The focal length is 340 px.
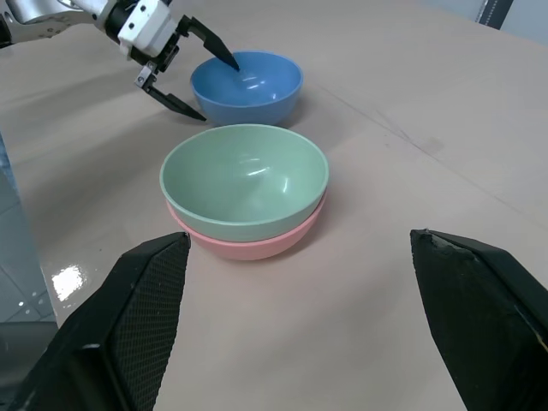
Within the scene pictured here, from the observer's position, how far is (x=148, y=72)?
1.216 feet

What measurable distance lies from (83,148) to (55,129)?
0.063 meters

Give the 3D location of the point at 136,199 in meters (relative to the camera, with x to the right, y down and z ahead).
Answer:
(-0.138, -0.005, 0.349)

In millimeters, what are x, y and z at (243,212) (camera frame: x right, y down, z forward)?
(-25, 8, 326)

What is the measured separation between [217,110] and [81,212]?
0.179 m

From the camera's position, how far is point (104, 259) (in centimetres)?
30.4

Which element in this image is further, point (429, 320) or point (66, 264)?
point (66, 264)

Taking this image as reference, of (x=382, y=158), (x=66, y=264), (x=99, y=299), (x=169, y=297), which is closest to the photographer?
(x=99, y=299)

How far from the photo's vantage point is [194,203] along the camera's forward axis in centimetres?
29.9

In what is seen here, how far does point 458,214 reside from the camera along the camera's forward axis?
329 millimetres

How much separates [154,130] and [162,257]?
0.377 m

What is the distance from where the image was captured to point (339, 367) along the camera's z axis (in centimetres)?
23.8

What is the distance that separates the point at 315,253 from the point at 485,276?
9.21 inches

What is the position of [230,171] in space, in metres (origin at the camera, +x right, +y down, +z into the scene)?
(-0.038, -0.033, 0.330)

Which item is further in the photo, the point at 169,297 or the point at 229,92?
the point at 229,92

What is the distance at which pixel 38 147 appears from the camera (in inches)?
16.00

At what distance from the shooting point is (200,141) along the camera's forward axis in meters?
0.311

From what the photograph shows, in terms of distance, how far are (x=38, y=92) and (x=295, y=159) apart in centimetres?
41.5

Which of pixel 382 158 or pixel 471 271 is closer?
pixel 471 271

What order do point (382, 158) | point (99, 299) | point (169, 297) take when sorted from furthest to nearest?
point (382, 158) > point (169, 297) > point (99, 299)

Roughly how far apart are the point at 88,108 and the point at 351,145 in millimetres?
356

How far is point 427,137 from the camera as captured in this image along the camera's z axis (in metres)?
0.409

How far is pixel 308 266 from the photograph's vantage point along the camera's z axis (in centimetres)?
29.1
